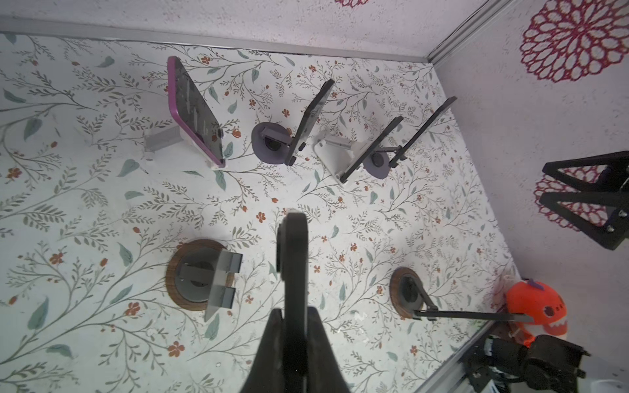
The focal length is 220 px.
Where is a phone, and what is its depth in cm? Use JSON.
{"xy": [191, 112], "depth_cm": 25.6}
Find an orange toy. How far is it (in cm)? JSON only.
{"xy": [534, 299], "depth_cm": 52.5}
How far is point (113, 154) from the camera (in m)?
0.320
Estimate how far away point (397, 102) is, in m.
0.618
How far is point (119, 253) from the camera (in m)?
0.296
